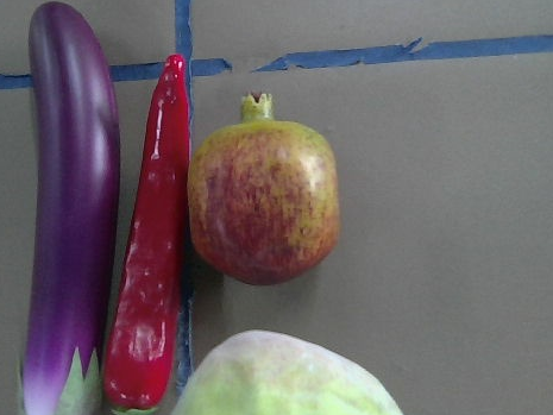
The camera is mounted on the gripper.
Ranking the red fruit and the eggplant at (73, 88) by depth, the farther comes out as the eggplant.
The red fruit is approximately 6.5 cm in width.
